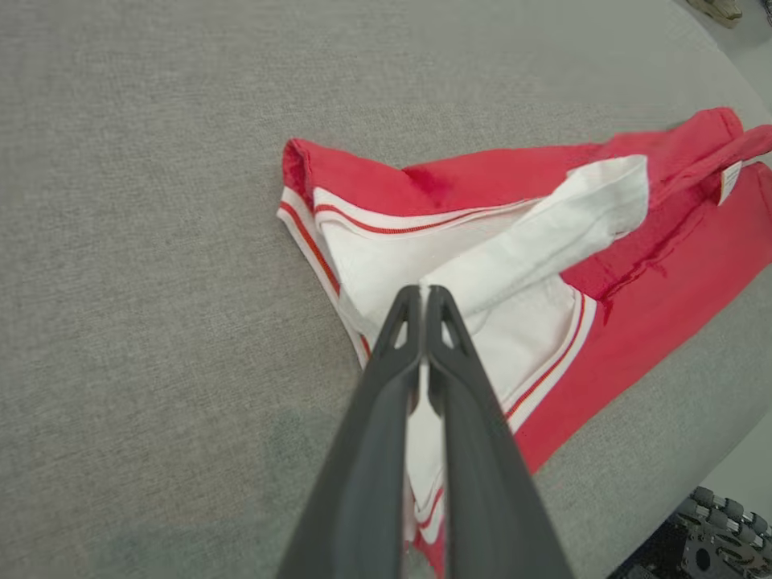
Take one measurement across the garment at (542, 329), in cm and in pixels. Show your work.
Real size ≈ 19.4 cm
Edges: (529, 148), (551, 452)
Size in pixels = √((551 − 529)² + (452 − 148)²) = 305 px
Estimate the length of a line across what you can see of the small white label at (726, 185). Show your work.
Real size ≈ 3.7 cm
Edges: (720, 204), (734, 163)
Size in pixels = √((734 − 720)² + (204 − 163)²) = 43 px
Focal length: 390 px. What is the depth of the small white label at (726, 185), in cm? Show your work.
Depth = focal length × real size / size in pixels = 390 × 3.7 / 43 = 33.6 cm
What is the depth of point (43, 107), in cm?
18.6
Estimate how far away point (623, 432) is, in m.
0.246
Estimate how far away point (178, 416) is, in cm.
16.3
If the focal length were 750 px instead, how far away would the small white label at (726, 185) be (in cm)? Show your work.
Depth = focal length × real size / size in pixels = 750 × 3.7 / 43 = 64.5 cm
